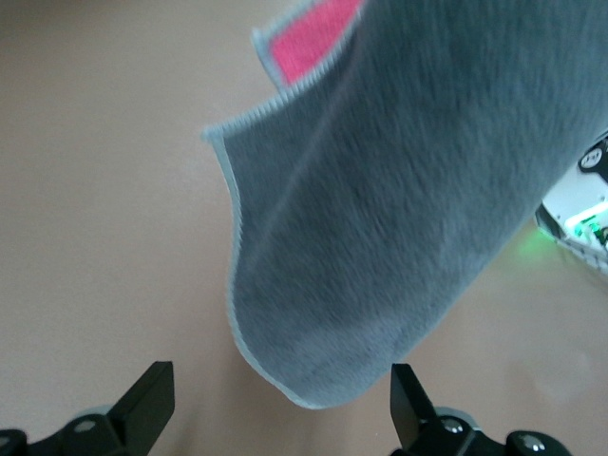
Operator: Estimate the extra distance from the camera to point (541,286) compared with point (547,431). Tell me briefly.
Robot: Measured from the camera, point (541,286) sits behind point (547,431) by 16.7 centimeters.
Operator: Tell me the distance between point (541,286) and point (547,431). Tell me briefly.
Robot: Taking depth into account, point (541,286) and point (547,431) are 24.7 centimeters apart.
Operator: Out of point (66,191) and point (572,437), which one is the farther away? Tell me briefly.
Robot: Between point (66,191) and point (572,437), the object deeper in the scene is point (572,437).
Operator: Is distance camera to point (469,199) smaller than 9 centimeters?
Robot: No.
